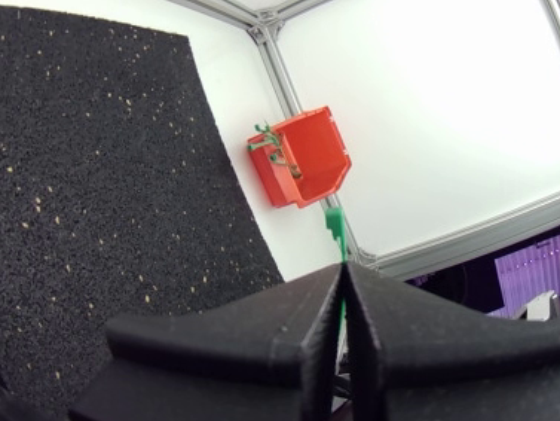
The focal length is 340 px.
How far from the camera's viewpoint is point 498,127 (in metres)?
0.678

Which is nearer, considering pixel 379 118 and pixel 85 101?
pixel 85 101

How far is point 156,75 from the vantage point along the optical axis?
1.293 feet

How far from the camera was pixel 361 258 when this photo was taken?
87.9 centimetres

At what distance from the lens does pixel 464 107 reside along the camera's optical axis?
27.39 inches

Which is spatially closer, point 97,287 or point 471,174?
point 97,287

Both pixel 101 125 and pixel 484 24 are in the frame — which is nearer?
pixel 101 125

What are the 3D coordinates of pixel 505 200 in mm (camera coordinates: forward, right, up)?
(724, 574, 17)

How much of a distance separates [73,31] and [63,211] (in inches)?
7.50

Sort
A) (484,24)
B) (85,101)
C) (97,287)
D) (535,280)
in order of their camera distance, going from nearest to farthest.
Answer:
(97,287)
(85,101)
(484,24)
(535,280)

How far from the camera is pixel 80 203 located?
0.260 metres

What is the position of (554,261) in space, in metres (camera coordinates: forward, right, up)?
(2.127, 2.271, -0.497)

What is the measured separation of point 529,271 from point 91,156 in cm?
303.6

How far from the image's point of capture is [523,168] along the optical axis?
68.3cm

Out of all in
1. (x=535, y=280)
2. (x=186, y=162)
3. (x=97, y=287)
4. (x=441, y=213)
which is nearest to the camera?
(x=97, y=287)

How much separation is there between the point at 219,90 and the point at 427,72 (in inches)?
19.49

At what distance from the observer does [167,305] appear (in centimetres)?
31.4

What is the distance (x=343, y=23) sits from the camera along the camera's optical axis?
0.734 m

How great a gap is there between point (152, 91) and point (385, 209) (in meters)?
0.652

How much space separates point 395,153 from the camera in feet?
2.599

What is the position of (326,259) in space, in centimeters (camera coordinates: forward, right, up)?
(76.4, 10.3, -11.3)

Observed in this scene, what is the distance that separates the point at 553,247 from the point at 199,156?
2.894 m

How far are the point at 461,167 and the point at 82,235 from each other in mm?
797
